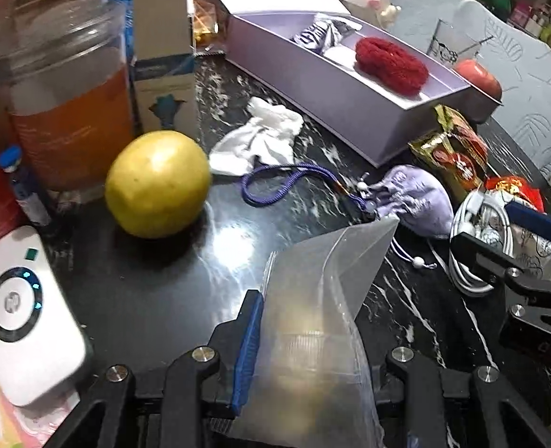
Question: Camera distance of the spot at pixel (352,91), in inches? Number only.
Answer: 8.2

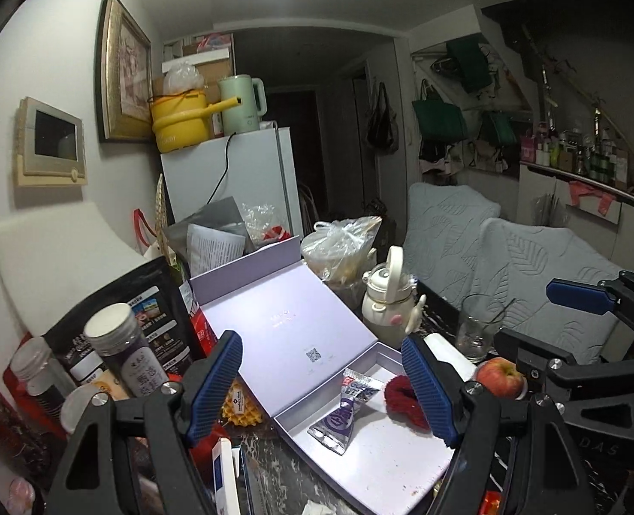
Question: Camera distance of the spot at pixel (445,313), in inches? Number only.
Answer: 21.9

